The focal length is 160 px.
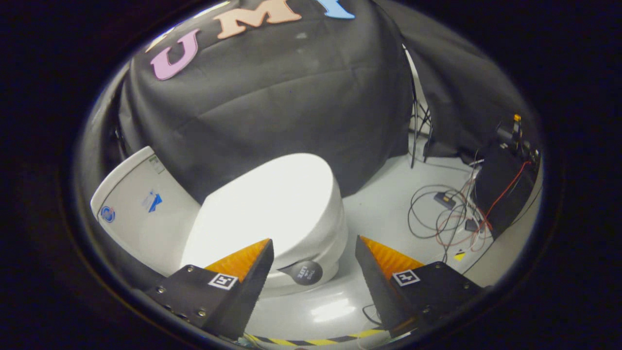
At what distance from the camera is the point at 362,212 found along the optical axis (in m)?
0.723

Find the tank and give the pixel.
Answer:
[141, 209]

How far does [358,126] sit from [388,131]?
19.5 centimetres

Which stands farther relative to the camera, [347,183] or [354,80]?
[347,183]

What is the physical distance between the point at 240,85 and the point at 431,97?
0.893 metres

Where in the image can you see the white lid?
[272,204]

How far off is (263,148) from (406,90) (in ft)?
2.563

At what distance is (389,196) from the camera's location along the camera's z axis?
0.739 meters

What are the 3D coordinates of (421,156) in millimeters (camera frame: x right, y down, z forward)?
(710, -190, 898)

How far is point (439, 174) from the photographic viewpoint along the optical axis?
72.1cm

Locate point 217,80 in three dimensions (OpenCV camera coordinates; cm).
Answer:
(-39.4, -46.3, 42.0)

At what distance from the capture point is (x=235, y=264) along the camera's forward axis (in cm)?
8.9

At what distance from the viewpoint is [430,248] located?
0.426 metres

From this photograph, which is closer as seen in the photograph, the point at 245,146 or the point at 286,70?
the point at 286,70

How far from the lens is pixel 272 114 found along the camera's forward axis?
0.562 m

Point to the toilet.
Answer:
(311, 242)

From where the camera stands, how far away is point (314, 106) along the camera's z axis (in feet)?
1.851

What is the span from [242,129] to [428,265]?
2.292 feet

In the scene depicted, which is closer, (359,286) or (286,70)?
(359,286)

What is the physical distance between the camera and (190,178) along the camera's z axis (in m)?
0.636
